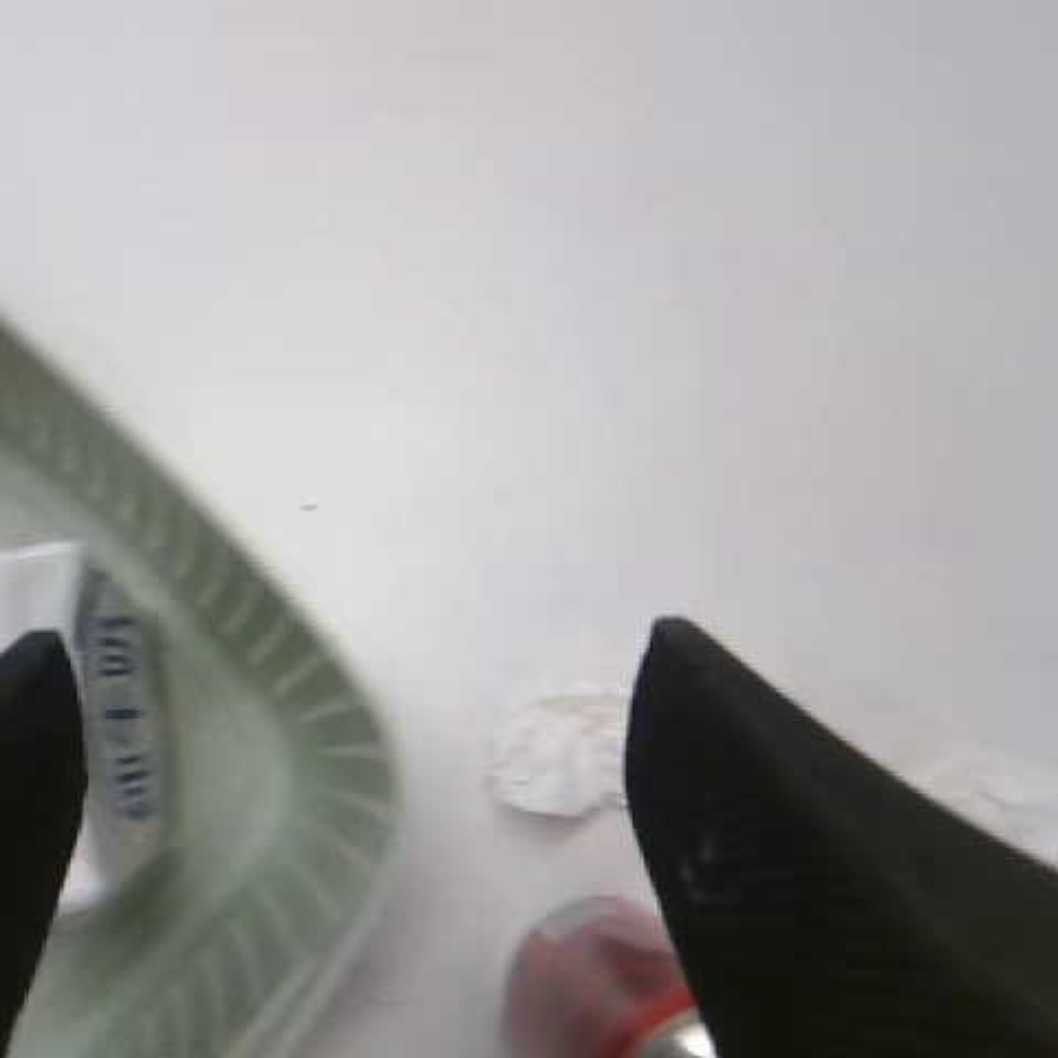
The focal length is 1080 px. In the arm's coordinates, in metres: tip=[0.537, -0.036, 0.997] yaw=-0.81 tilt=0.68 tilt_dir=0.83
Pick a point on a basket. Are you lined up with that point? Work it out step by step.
Basket: pixel (303, 728)
Going straight down, the gripper lands at: (392, 745)
Error right in the picture ≈ -0.027 m
Error up in the picture ≈ 0.005 m
Picture right, in the arm's axes = (cos(yaw), sin(yaw)) = (cos(-0.81), sin(-0.81)) = (0.689, -0.724)
Picture up, in the arm's axes = (-sin(yaw), cos(yaw)) = (0.724, 0.689)
Move = error right · picture right + error up · picture up = -0.027 · (0.689, -0.724) + 0.005 · (0.724, 0.689) = (-0.015, 0.023) m
New position = tip + move = (0.537, -0.036) + (-0.015, 0.023) = (0.522, -0.013) m
Length of the move = √((-0.015)² + 0.023²) = 0.027 m
Lined up (within 0.02 m)? 0.027 ≥ 0.02, so no
